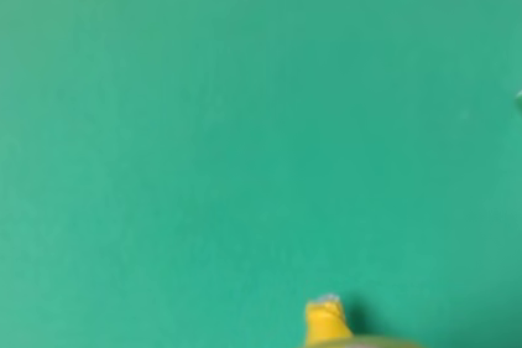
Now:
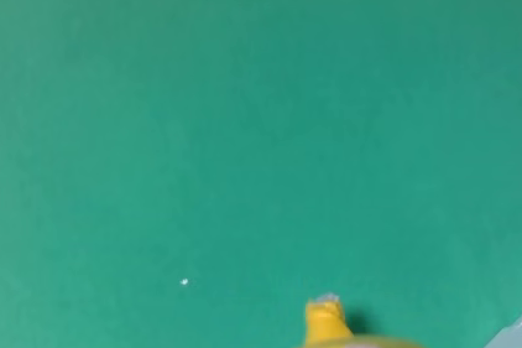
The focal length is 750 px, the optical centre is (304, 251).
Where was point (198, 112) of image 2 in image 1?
out of view
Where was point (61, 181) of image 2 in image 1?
out of view
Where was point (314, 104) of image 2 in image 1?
out of view
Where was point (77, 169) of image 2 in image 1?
out of view
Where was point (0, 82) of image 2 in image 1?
out of view
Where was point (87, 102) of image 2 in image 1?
out of view
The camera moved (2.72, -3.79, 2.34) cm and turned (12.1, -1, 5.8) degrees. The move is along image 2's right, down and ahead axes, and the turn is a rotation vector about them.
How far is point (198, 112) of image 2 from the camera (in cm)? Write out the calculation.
Same point in image 1: out of view, so can't triangulate
Depth by eye ≈ 27.5 cm
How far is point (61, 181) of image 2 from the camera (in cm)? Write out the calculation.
Same point in image 1: out of view, so can't triangulate
Depth by eye ≈ 26.9 cm
